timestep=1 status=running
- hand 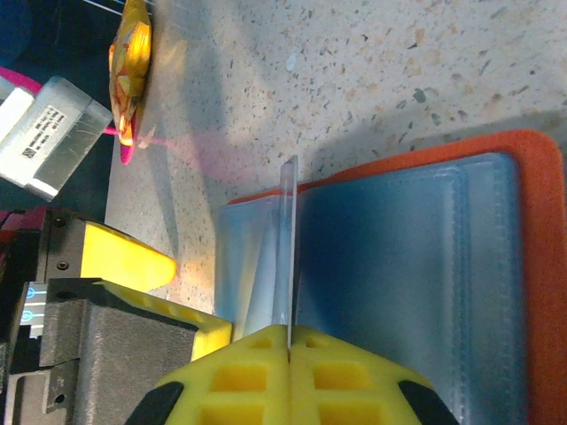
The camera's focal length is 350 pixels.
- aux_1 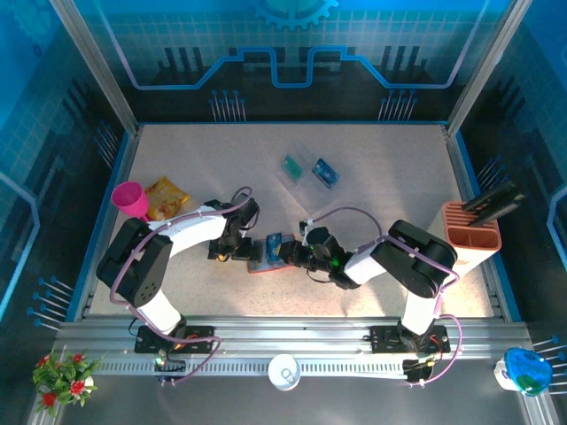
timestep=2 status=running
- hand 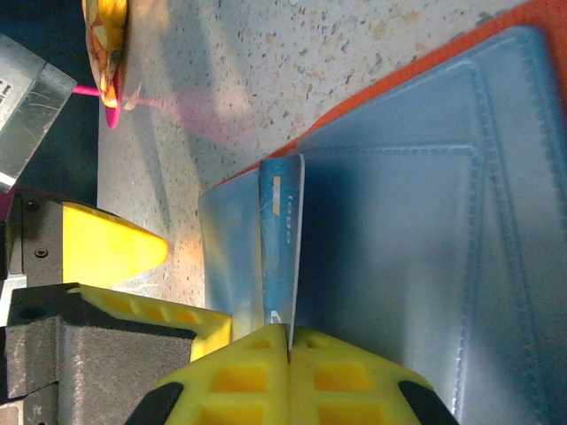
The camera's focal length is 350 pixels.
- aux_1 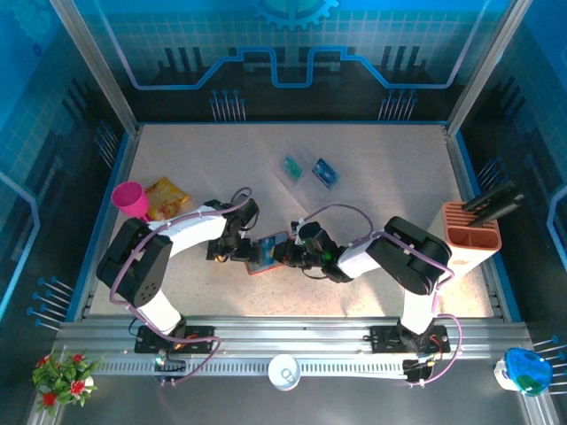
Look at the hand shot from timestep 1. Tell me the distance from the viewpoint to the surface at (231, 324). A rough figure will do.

The camera is 152 mm from the surface at (231, 324).

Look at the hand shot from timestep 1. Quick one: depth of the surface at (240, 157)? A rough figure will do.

Somewhere near 181 mm.

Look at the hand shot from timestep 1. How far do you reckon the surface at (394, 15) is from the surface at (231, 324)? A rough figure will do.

About 132 mm.

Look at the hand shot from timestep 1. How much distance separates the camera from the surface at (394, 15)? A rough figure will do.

It's about 106 mm away.

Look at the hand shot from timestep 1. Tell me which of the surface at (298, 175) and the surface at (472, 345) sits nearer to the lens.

The surface at (472, 345) sits closer.

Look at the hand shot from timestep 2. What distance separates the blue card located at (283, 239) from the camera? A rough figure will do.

The camera is 83 mm from the blue card located at (283, 239).

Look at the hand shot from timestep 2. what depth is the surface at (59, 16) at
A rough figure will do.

It's 499 mm away.

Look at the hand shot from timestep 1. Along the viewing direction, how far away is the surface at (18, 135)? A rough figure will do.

119 mm.

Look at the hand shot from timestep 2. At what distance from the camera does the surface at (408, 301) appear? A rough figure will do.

77 mm, roughly.

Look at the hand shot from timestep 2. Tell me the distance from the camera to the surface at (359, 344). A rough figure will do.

88 mm, roughly.

